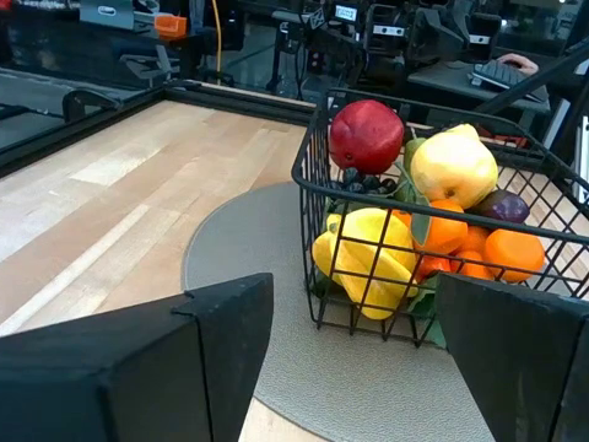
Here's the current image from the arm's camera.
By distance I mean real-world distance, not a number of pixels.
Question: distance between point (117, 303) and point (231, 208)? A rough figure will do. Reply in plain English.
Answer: As the crow flies, point (117, 303) to point (231, 208) is 19 cm.

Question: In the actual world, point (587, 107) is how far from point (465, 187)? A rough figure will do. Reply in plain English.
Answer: As the crow flies, point (587, 107) to point (465, 187) is 55 cm.

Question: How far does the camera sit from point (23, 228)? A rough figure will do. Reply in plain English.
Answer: Point (23, 228) has a depth from the camera of 40 cm.

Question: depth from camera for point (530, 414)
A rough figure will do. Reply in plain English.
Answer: Measured from the camera, point (530, 414) is 6 cm away.

